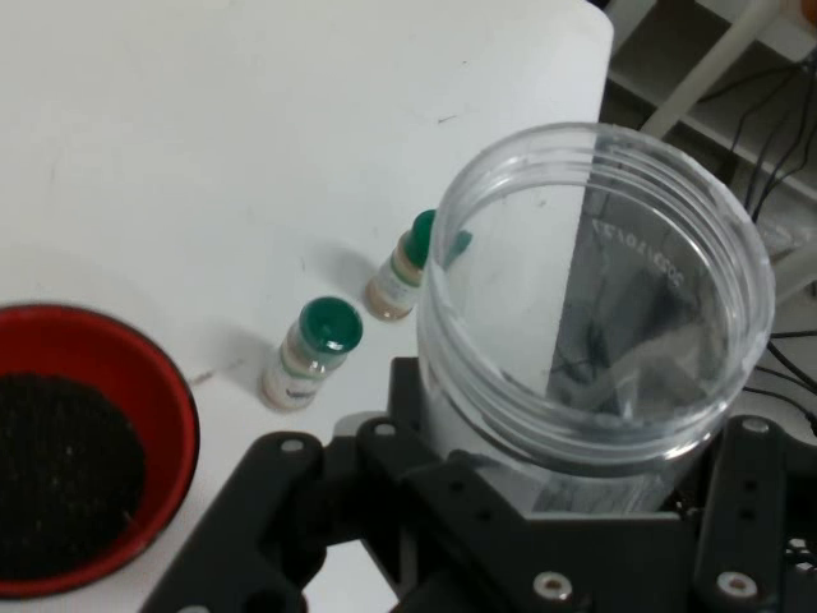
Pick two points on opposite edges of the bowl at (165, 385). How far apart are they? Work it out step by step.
Actual span ≈ 14.0 cm
Edges: (99, 313), (99, 579)
Span in pixels = 579 - 313 = 266 px
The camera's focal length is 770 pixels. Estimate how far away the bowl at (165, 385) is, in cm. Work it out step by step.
Depth = focal length · actual span / span in pixels = 770 · 14.0 / 266 = 40.5 cm
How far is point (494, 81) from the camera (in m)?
0.724
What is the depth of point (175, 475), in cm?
40.6
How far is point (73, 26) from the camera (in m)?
0.581
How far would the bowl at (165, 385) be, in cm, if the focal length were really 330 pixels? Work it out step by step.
Depth = focal length · actual span / span in pixels = 330 · 14.0 / 266 = 17.4 cm
